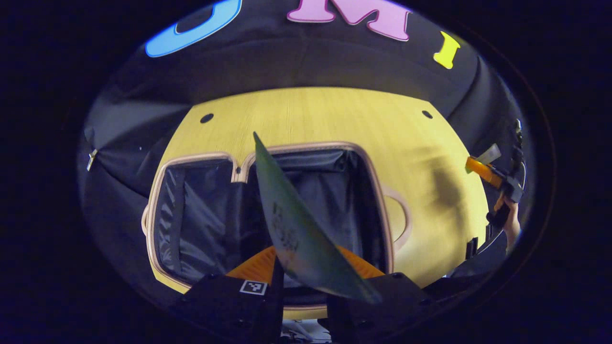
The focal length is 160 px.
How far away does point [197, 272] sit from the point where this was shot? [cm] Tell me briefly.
In this image, the depth of point [197, 272] is roughly 19 centimeters.
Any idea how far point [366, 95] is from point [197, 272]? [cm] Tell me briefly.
A straight line from point [366, 95] to point [197, 272] would be 77 centimeters long.
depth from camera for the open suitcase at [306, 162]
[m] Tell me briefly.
The z-distance from the camera to the open suitcase at [306, 162] is 0.30 meters.
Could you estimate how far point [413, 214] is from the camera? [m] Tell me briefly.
From where the picture was taken, point [413, 214] is about 0.27 meters away.
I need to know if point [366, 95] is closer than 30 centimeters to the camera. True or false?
False.
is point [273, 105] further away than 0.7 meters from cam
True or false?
False.
